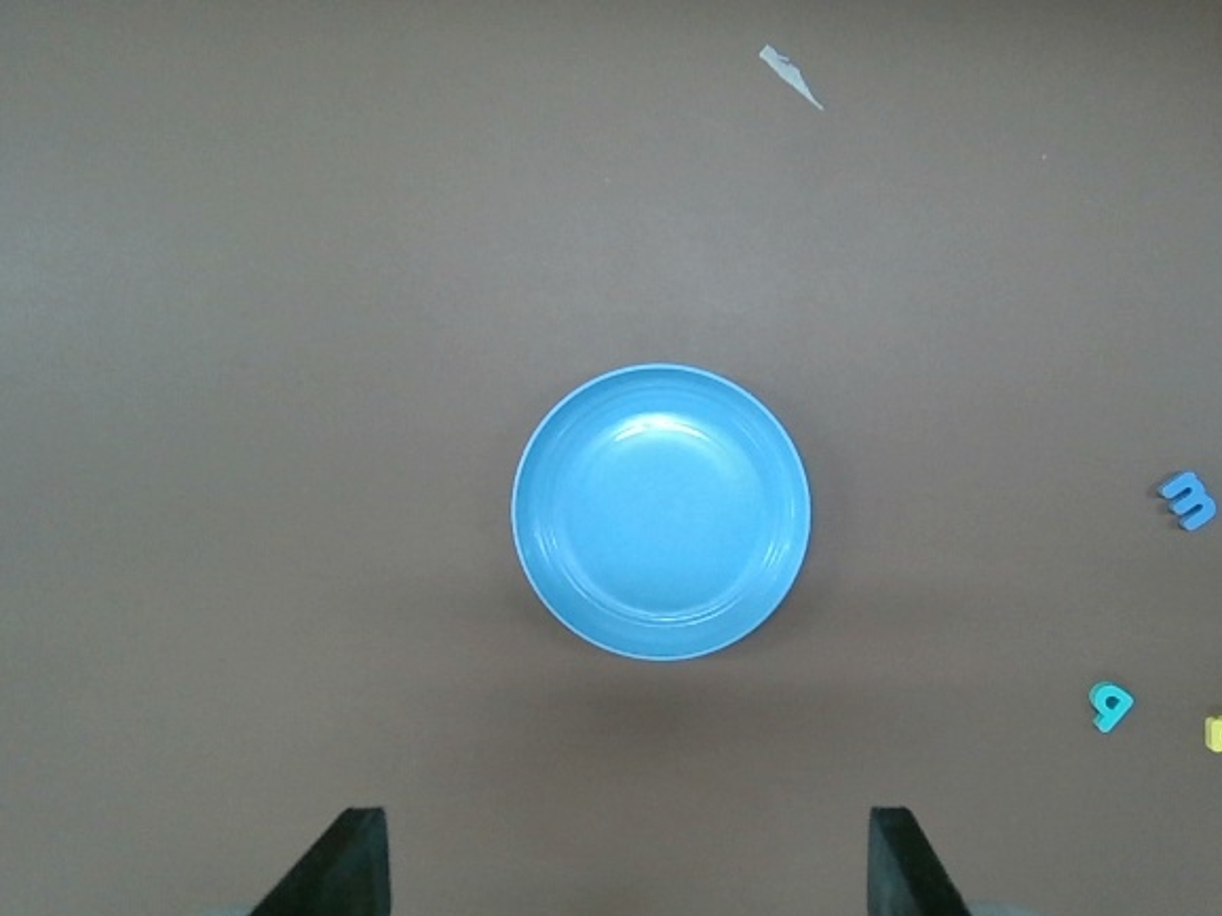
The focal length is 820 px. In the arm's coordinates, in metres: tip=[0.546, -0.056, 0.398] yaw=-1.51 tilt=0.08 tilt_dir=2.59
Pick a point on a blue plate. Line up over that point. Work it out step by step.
Blue plate: at (659, 501)
Spot straight below the gripper: (693, 518)
Error right in the image ≈ -0.023 m
Error up in the image ≈ 0.012 m
Image right, in the arm's axes = (cos(yaw), sin(yaw)) = (cos(-1.51), sin(-1.51)) = (0.061, -0.998)
Image up, in the arm's axes = (-sin(yaw), cos(yaw)) = (0.998, 0.061)
Move = error right * image right + error up * image up = -0.023 * (0.061, -0.998) + 0.012 * (0.998, 0.061) = (0.011, 0.024) m
Goal = tip + move = (0.546, -0.056) + (0.011, 0.024) = (0.557, -0.032) m
Length of the move = sqrt(0.011^2 + 0.024^2) = 0.026 m
Lined up before the move (within 0.02 m)? 0.026 >= 0.02, so no
